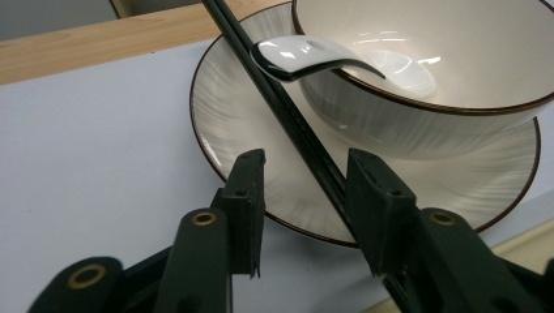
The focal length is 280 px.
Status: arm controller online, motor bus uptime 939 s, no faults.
Q: Let me know the depth of point (182, 146). (Unit: centimetres) Just the number.
A: 16.9
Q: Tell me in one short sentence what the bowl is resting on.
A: The bowl is resting on a plate.
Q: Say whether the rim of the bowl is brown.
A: Yes, it is brown.
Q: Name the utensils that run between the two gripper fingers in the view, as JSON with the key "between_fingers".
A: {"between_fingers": "black chopsticks"}
Q: what is distance of the chopsticks at pixel (288, 118) to the camera
(Unit: centimetres) Just the number.
A: 12.5
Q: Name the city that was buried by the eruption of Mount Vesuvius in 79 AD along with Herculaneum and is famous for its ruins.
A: Pompeii
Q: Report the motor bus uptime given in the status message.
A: 939 s
